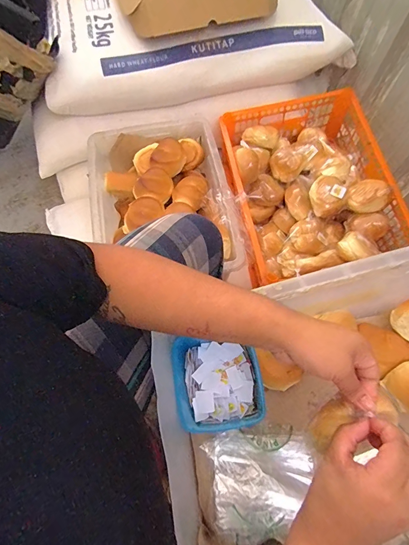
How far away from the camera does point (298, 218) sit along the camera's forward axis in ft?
2.35

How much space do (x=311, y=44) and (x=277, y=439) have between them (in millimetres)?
807

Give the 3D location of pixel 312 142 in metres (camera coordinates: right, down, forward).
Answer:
(0.260, -0.313, 0.790)

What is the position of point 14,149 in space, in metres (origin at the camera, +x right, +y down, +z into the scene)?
(-0.616, -0.400, 1.041)

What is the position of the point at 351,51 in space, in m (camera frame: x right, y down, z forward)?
(0.353, -0.533, 0.795)

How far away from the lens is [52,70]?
680 millimetres

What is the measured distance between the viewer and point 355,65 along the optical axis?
81.1 cm

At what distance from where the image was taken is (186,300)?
0.951 feet

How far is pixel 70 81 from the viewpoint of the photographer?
69.8 cm

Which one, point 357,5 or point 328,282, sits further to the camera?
point 357,5

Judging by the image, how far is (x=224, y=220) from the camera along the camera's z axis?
61.9 cm

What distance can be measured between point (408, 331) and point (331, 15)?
86.1cm

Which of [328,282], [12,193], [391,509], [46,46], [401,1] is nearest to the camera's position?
[391,509]

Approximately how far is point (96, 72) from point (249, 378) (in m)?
0.70

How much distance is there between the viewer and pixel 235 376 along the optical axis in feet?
1.55

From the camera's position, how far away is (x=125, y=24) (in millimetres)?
713

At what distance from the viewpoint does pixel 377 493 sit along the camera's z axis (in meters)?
0.24

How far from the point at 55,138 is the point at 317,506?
2.890 ft

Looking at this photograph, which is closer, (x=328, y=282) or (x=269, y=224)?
(x=328, y=282)

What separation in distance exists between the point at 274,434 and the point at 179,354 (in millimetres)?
177

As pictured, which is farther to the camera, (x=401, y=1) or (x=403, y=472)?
(x=401, y=1)

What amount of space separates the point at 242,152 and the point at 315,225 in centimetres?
22.0

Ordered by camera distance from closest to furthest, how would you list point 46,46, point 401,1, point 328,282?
point 328,282 < point 401,1 < point 46,46
